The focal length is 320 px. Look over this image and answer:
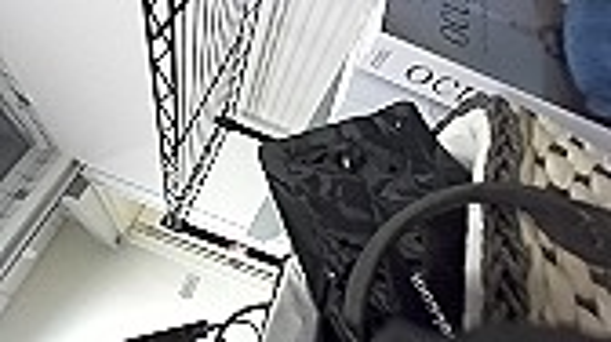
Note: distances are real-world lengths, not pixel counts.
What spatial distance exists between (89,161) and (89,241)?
139.8 centimetres

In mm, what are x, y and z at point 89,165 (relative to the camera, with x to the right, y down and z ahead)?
(-1043, -42, 1587)

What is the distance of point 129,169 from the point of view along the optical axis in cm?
148.5

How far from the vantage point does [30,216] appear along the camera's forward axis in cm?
140.0

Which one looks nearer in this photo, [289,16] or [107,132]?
[289,16]

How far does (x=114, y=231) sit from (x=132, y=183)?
1.12 m

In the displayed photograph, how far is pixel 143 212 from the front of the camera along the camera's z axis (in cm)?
269.8

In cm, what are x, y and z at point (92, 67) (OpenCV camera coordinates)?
(-61.8, -32.3, 95.6)

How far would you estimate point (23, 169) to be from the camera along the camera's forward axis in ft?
4.77

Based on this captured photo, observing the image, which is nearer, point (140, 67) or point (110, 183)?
point (140, 67)

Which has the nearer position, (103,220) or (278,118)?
(278,118)

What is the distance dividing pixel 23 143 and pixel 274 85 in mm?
1421

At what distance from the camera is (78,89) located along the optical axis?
107.6 cm

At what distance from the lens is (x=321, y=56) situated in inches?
26.60

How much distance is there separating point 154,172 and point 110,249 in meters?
1.61

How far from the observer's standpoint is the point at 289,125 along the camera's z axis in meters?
0.89

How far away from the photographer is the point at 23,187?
1.43 meters

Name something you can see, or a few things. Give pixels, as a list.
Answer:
- black printed bag [365, 201]
